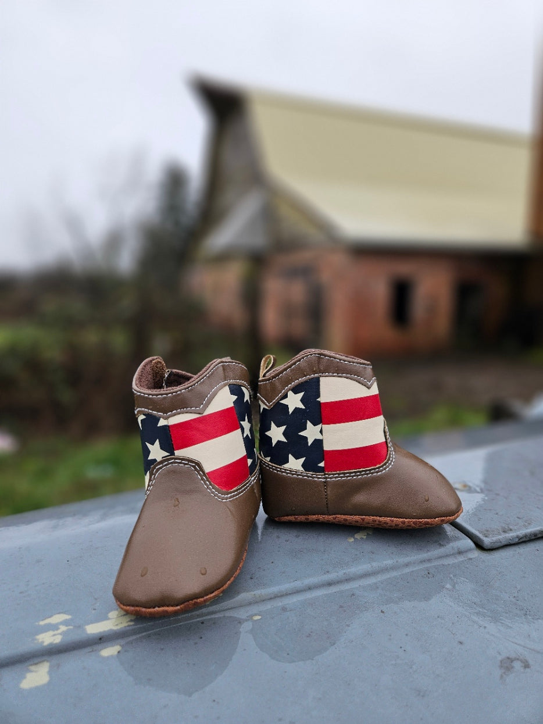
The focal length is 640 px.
The distance between the lens and the american flag panel near (325, 426) is 362 millimeters.
The distance between the lens and the tan rubber sole near (371, 520) is 363 millimeters.
The distance between the lens and the surface at (338, 505) is 365 millimeters.
The distance between the lens and the baby cowboy boot near (191, 487) is 331 millimeters.
The distance between the lens and the surface at (347, 427) is 362 millimeters.
The distance between the lens and the surface at (478, 620) is 310 millimeters.
Measured from the camera, the surface at (173, 528) is 315 millimeters away.
